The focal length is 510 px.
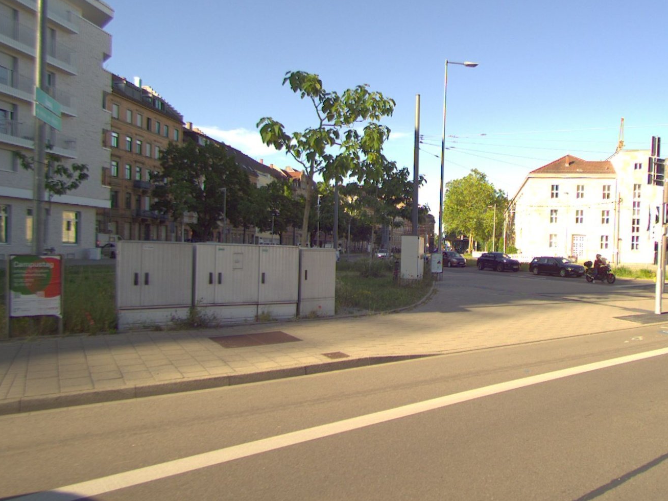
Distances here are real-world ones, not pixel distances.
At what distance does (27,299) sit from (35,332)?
491 mm

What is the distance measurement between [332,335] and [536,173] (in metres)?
70.5

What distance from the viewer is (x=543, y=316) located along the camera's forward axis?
11644 millimetres

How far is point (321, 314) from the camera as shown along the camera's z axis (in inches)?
408

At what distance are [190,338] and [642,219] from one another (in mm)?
73964

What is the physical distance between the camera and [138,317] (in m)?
8.78

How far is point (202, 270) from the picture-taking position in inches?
365

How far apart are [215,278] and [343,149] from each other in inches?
188

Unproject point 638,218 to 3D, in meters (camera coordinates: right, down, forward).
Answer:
(42.51, -4.37, 66.68)

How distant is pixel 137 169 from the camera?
226 ft

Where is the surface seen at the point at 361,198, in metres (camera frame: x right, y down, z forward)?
(1.28, -2.23, 22.65)

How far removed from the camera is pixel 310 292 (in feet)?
33.9

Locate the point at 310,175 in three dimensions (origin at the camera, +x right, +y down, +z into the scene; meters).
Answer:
(-0.58, -1.85, 13.20)

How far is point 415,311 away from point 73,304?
22.5 ft

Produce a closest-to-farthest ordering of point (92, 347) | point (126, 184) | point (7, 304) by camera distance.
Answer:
1. point (92, 347)
2. point (7, 304)
3. point (126, 184)

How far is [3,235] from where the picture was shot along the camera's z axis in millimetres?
33861

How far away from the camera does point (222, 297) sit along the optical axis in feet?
31.0

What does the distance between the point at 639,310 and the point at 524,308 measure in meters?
3.69

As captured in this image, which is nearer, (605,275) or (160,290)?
(160,290)

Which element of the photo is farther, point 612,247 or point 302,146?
point 612,247

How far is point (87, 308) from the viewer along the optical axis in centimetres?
846

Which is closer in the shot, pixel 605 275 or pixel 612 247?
pixel 605 275

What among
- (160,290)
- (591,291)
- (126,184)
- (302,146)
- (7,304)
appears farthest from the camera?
(126,184)
